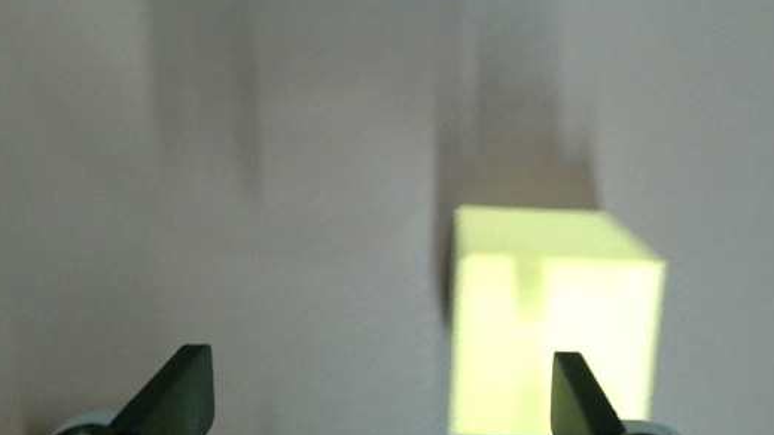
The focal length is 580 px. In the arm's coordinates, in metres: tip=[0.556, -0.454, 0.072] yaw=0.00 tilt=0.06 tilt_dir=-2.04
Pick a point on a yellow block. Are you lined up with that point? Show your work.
Yellow block: at (549, 280)
Spot straight below the gripper: (400, 283)
Gap right in the picture ~ 0.050 m
Gap up in the picture ~ 0.024 m
Picture right, in the arm's axes = (cos(yaw), sin(yaw)) = (cos(0.00), sin(0.00)) = (1.000, 0.000)
Picture up, in the arm's axes = (-sin(yaw), cos(yaw)) = (0.000, 1.000)
Move = gap right * picture right + gap up * picture up = 0.050 * (1.000, 0.000) + 0.024 * (0.000, 1.000) = (0.050, 0.024) m
New position = tip + move = (0.556, -0.454) + (0.050, 0.024) = (0.606, -0.430) m
Distance to move = sqrt(0.050**2 + 0.024**2) = 0.055 m
Lined up (within 0.02 m)? 0.055 >= 0.02, so no
